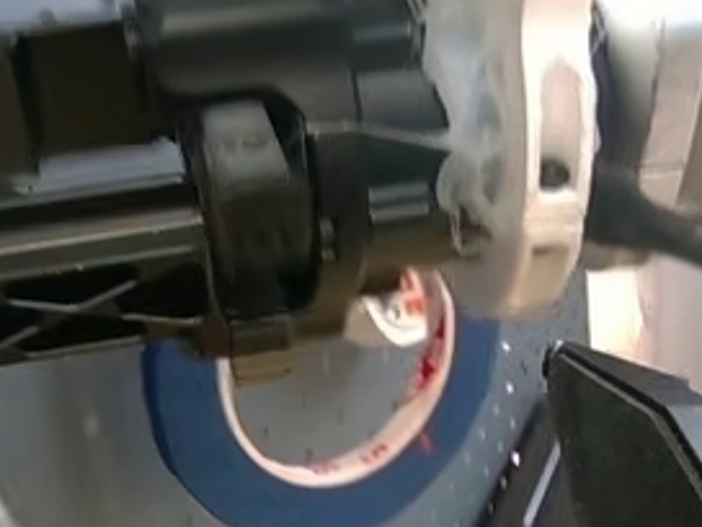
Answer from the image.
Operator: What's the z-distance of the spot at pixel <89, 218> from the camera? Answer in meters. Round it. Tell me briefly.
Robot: 0.15 meters or so.
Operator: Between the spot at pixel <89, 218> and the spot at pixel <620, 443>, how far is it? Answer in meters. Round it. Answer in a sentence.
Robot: The distance is about 0.08 meters.
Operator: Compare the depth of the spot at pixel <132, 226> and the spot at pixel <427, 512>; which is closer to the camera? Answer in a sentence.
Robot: The closer one is the spot at pixel <132, 226>.
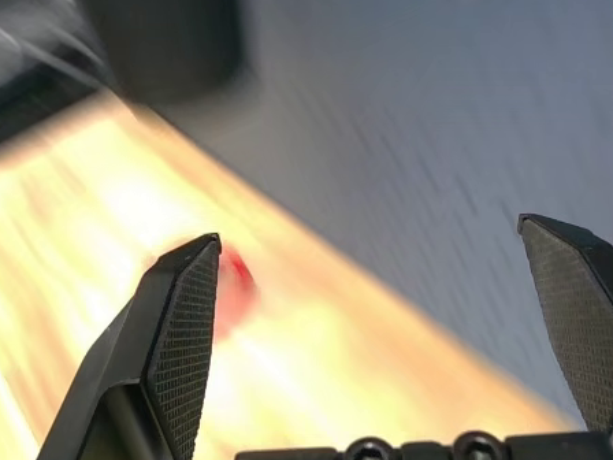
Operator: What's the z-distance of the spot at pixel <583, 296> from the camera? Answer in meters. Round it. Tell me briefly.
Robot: 0.09 meters or so.
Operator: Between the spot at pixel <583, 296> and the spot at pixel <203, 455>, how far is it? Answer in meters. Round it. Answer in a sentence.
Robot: The distance is about 0.27 meters.
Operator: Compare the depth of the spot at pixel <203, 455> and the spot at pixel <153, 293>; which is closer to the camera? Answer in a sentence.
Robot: The closer one is the spot at pixel <153, 293>.
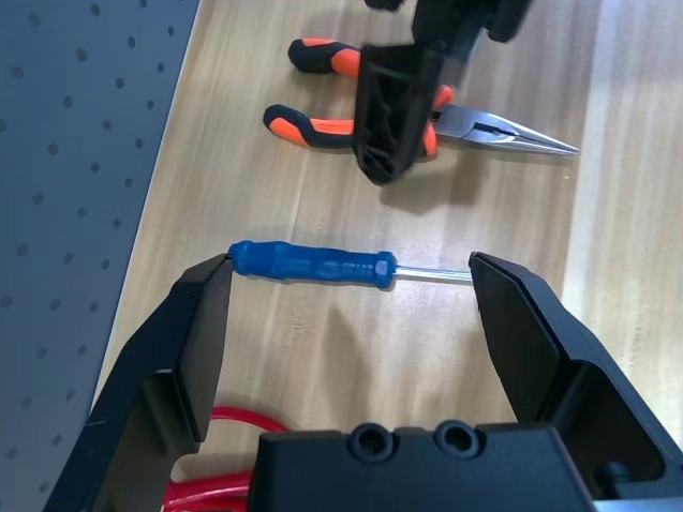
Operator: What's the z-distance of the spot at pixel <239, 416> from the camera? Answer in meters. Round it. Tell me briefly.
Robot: 0.21 meters or so.
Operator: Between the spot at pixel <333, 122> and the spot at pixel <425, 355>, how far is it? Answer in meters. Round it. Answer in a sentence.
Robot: The distance is about 0.13 meters.
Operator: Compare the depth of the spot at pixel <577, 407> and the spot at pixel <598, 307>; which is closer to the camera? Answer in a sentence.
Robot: The closer one is the spot at pixel <577, 407>.
